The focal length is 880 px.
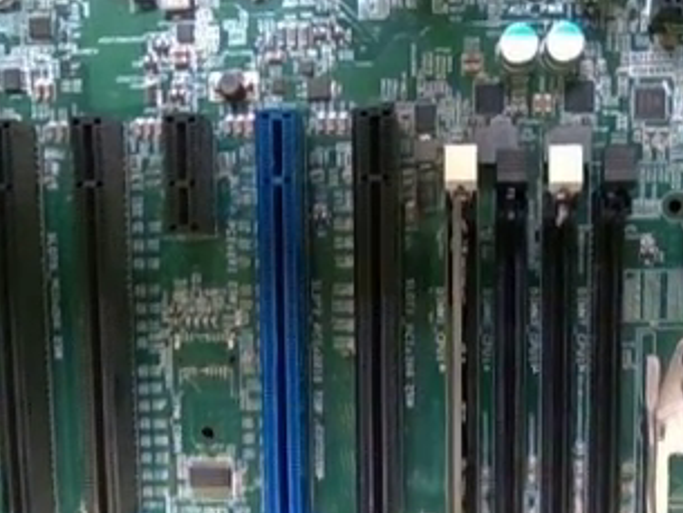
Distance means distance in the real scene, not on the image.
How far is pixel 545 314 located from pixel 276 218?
0.199ft

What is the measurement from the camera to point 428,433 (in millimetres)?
192

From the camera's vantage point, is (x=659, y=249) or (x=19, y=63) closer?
(x=659, y=249)

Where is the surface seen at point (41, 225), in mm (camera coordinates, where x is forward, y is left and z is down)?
(205, 67, -7)

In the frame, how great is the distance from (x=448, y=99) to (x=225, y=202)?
54 mm

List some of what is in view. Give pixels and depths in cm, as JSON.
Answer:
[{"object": "ram", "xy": [460, 411], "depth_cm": 18.8}, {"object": "white latch", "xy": [460, 166], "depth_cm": 17.5}]

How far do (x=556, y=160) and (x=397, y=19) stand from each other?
5.0cm

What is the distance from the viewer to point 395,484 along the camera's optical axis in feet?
0.621

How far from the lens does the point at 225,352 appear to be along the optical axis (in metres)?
0.199

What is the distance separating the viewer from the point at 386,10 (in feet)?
0.645

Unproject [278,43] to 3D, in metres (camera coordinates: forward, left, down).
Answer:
(0.200, 0.013, -0.045)

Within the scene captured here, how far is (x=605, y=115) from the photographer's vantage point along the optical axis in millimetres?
189

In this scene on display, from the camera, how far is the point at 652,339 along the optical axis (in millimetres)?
185

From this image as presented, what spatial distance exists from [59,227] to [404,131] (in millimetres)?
81

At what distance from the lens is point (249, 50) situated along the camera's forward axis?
0.201 m

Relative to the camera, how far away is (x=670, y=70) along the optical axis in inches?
7.38
